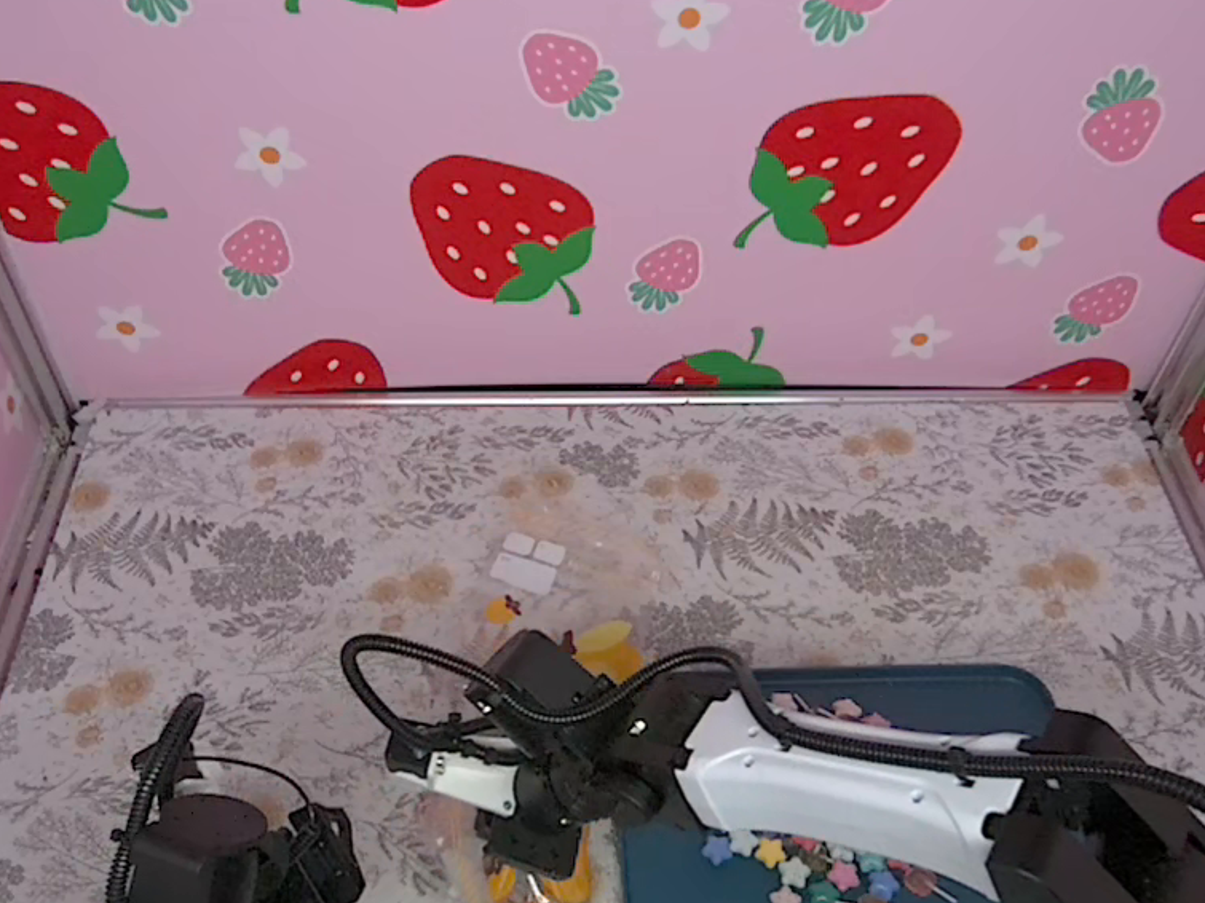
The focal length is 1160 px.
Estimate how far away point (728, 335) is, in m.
1.246
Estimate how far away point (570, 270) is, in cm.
117.2
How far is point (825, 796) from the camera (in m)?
0.566
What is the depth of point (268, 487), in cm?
118.1
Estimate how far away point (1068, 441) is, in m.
1.222
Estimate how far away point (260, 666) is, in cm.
104.4
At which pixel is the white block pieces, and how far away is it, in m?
(522, 560), 1.067 m
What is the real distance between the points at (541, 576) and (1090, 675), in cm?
49.7
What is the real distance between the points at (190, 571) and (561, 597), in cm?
35.5
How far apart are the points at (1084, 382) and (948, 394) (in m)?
0.153
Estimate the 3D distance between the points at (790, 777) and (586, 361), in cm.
74.5
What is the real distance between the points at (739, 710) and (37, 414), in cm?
91.7
